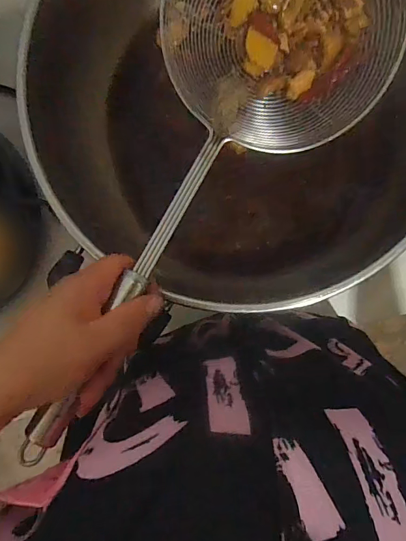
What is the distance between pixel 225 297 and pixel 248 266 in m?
0.039

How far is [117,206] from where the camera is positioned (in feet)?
1.265

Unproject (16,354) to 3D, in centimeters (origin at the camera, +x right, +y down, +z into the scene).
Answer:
(-10.2, 4.6, 21.6)

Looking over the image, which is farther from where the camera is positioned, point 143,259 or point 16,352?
point 143,259

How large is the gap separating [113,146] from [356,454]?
1.196ft

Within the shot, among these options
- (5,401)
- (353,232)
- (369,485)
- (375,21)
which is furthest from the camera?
(353,232)

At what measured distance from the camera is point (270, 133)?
0.322 meters

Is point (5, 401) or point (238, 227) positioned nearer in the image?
point (5, 401)

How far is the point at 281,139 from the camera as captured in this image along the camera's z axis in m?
0.320

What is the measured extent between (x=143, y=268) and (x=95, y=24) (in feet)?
0.830

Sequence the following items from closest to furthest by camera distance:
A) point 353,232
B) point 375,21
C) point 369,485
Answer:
point 369,485, point 375,21, point 353,232

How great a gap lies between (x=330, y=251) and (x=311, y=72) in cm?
15.6

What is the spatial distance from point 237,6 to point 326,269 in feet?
0.763

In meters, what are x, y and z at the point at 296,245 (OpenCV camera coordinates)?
(0.092, -0.024, 0.386)

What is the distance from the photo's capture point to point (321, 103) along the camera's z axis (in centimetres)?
31.5

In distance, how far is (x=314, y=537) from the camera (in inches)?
6.45

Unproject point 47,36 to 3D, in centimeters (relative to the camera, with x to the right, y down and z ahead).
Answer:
(-12.3, -18.4, 31.7)

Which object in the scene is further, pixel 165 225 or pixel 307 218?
pixel 307 218

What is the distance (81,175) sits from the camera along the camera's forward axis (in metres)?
0.344

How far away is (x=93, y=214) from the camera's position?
13.35 inches

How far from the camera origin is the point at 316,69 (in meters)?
0.313

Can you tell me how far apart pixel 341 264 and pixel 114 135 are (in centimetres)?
27.4

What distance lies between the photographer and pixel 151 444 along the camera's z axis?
7.64 inches
